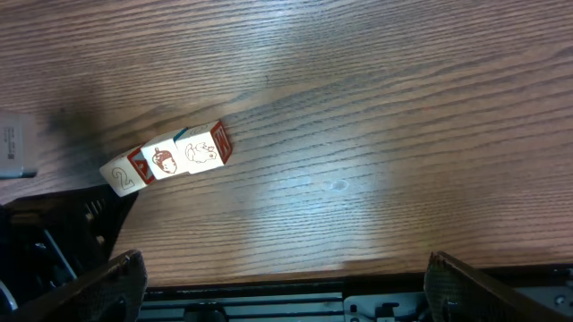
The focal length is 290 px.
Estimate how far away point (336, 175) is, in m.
0.26
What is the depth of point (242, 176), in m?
0.27
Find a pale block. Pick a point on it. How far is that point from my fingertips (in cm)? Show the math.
Where the fingertips would meet: at (283, 266), depth: about 9.5 cm
Pale block: at (126, 173), depth: about 23.8 cm
Ahead = object depth - fingertip depth = 23.8 - 9.5 = 14.3 cm
Right of the fingertips: about -12.9 cm
Down from the fingertips: about -2.4 cm
Straight-line distance = sqrt(ahead^2 + right^2 + down^2) = sqrt(14.3^2 + (-12.9)^2 + (-2.4)^2) = 19.4 cm
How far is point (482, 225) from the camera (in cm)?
26.5
